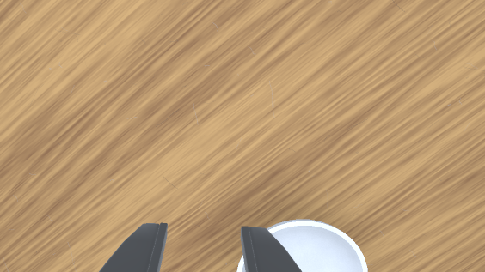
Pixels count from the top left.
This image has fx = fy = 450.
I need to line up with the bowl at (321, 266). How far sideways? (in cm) 7.9 cm right
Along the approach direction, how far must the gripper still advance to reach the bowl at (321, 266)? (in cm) 14.8 cm
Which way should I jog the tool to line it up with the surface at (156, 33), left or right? left
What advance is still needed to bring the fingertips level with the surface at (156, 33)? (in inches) 5.9 in
